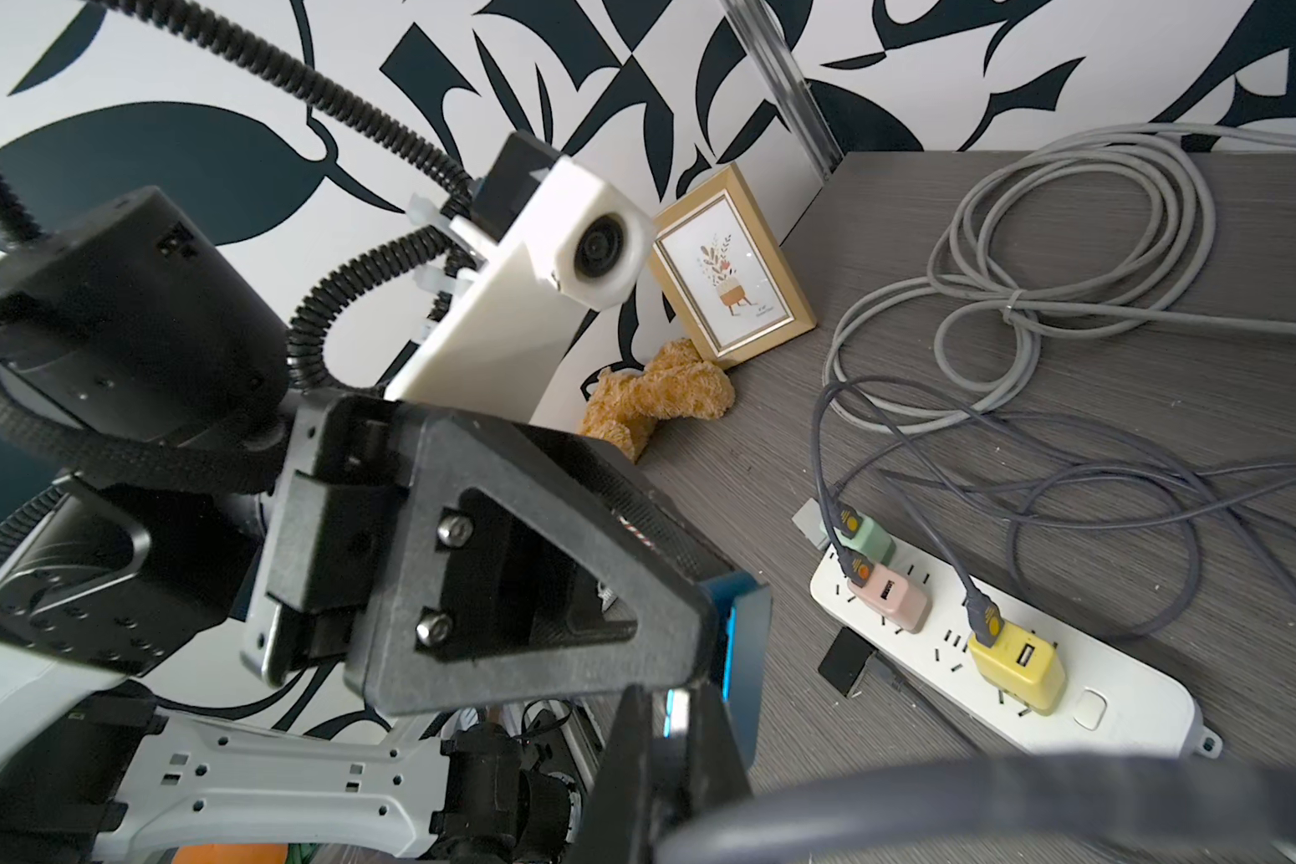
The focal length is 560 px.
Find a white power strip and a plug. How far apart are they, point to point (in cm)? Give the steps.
White power strip: pixel (1148, 722), depth: about 29.4 cm
Plug: pixel (1019, 666), depth: about 30.7 cm
Offset in the image plane: about 6.3 cm
Depth offset = 30.7 - 29.4 = 1.3 cm
Straight-line distance = sqrt(offset in the image plane^2 + depth offset^2) = sqrt(6.3^2 + 1.3^2) = 6.4 cm
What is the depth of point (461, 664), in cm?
12.6
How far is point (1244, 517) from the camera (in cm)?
33.5
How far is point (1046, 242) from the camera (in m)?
0.508
